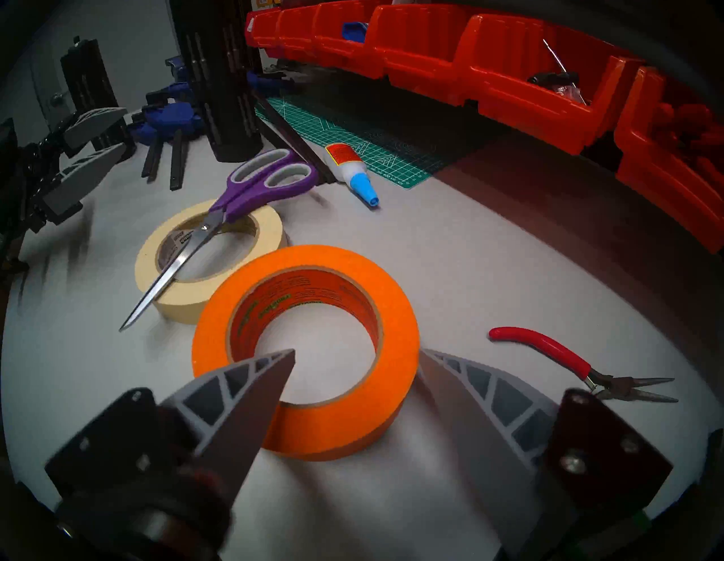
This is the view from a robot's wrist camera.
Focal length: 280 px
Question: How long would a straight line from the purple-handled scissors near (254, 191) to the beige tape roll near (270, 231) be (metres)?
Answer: Approx. 0.042 m.

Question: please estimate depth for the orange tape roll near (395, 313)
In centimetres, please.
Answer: Approx. 13.9 cm.

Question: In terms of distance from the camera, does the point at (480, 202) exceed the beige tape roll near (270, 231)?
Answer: Yes.

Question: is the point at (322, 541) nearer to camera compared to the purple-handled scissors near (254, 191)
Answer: Yes.

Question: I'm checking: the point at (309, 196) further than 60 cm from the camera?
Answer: No.

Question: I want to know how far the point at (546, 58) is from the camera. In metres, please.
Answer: Approx. 0.192 m.

